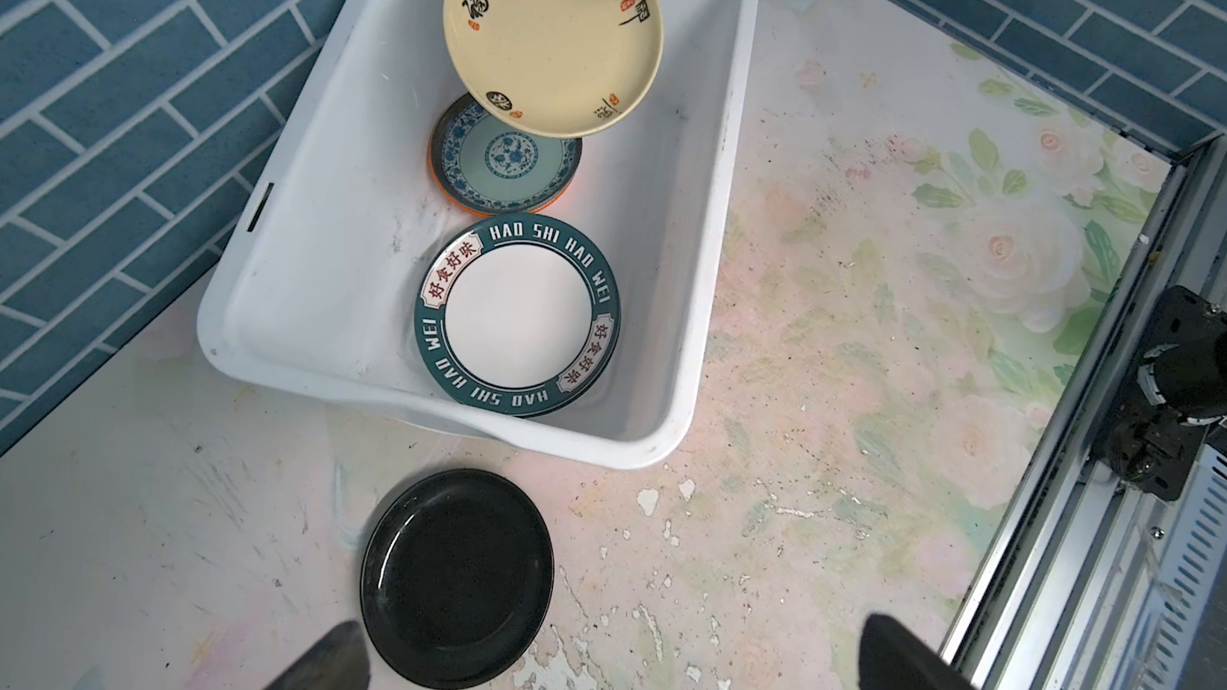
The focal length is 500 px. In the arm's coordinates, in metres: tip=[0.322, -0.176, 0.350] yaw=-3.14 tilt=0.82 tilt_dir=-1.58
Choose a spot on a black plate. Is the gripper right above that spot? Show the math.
Black plate: pixel (457, 576)
Spot straight below the gripper: (598, 570)
Error right in the picture ~ -0.112 m
Error up in the picture ~ -0.004 m
Picture right, in the arm's axes = (cos(yaw), sin(yaw)) = (cos(-3.14), sin(-3.14)) = (-1.000, -0.002)
Picture up, in the arm's axes = (-sin(yaw), cos(yaw)) = (0.002, -1.000)
Move = error right * picture right + error up * picture up = -0.112 * (-1.000, -0.002) + (-0.004) * (0.002, -1.000) = (0.112, 0.004) m
Goal = tip + move = (0.322, -0.176) + (0.112, 0.004) = (0.434, -0.172) m
Distance to move = sqrt(0.112**2 + 0.004**2) = 0.112 m
Lined up (within 0.02 m)? 0.112 >= 0.02, so no
